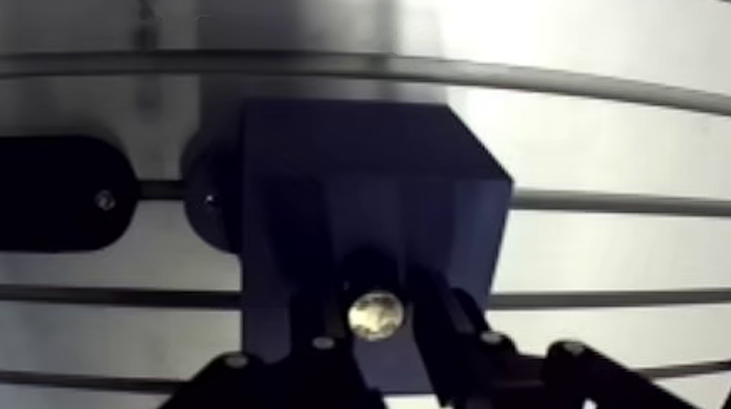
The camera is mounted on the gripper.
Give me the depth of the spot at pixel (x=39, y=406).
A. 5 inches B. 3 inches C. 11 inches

C

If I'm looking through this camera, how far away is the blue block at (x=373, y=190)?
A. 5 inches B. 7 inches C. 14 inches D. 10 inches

B

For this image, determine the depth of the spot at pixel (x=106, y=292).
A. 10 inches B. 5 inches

A

